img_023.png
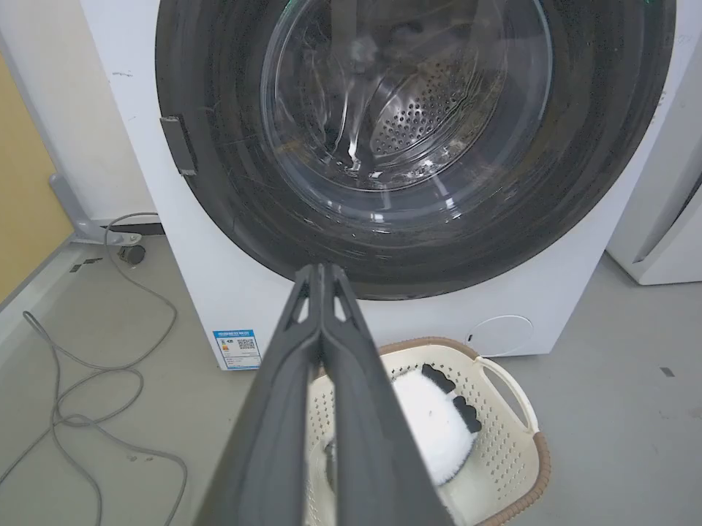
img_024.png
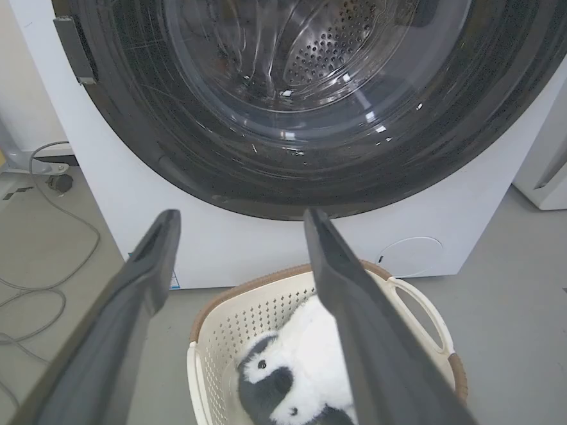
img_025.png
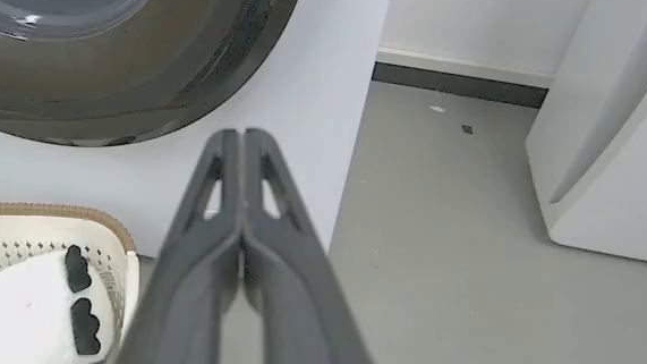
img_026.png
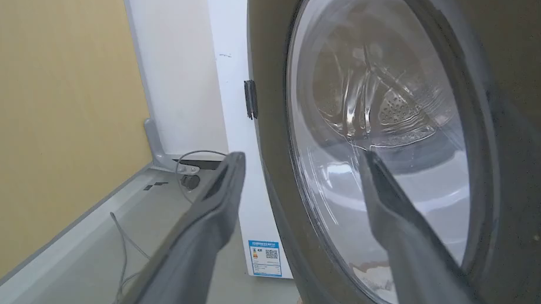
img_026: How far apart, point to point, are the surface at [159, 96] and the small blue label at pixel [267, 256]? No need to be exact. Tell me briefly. ~802 mm
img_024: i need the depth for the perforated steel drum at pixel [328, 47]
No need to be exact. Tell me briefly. 371 mm, roughly.
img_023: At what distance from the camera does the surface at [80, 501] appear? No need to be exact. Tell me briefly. Looks like 521 mm.
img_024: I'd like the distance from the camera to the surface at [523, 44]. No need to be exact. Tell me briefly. Somewhere near 314 mm.
